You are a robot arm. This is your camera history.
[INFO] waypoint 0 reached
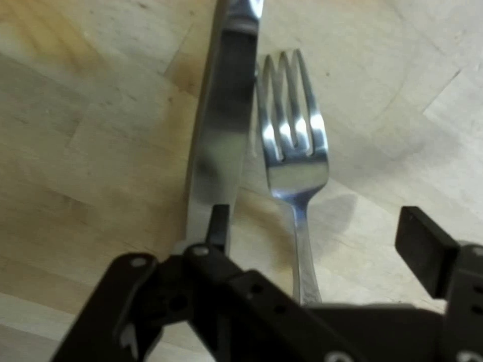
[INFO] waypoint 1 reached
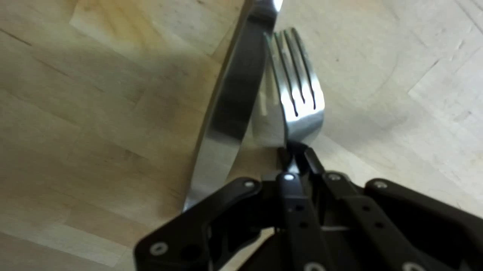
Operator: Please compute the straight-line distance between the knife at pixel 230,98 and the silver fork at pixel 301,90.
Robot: A string stretched from the knife at pixel 230,98 to the silver fork at pixel 301,90 would measure 3.7 cm.
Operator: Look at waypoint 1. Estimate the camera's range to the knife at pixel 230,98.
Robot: From where the picture was taken, the knife at pixel 230,98 is about 14.7 cm away.
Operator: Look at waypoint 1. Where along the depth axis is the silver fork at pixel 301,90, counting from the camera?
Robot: The silver fork at pixel 301,90 has a depth from the camera of 14.2 cm.
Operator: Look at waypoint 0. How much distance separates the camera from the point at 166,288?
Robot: In camera coordinates, the point at 166,288 has a depth of 11.2 cm.
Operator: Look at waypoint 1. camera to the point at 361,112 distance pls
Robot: The point at 361,112 is at a depth of 16.4 cm.
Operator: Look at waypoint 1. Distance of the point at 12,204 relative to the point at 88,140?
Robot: The actual distance between the point at 88,140 and the point at 12,204 is close to 6.7 cm.
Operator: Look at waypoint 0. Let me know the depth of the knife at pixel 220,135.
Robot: The scene depth at the knife at pixel 220,135 is 15.7 cm.
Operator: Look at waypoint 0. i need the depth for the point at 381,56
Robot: Seen from the camera, the point at 381,56 lies at a depth of 15.1 cm.
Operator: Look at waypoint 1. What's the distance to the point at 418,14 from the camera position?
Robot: By my estimate, the point at 418,14 is 14.1 cm from the camera.
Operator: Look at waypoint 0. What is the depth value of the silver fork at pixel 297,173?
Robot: The estimated depth of the silver fork at pixel 297,173 from the camera is 15.8 cm.
